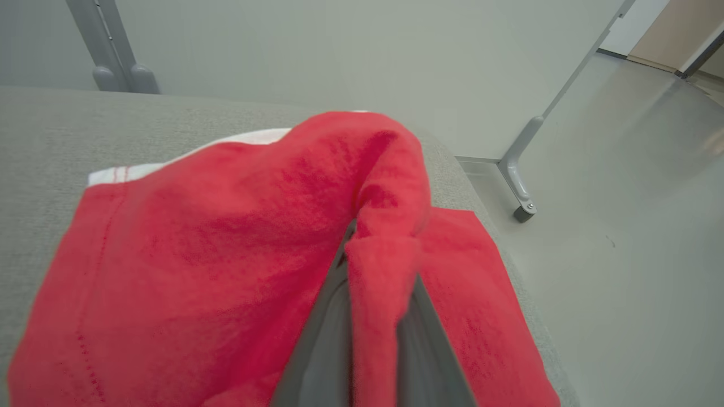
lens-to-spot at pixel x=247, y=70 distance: 0.57 m.
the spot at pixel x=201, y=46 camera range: 0.53 m.
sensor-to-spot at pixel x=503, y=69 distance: 0.63 m.
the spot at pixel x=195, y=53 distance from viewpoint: 0.54 m.
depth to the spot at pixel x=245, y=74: 0.58 m.
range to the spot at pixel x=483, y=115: 0.72 m.
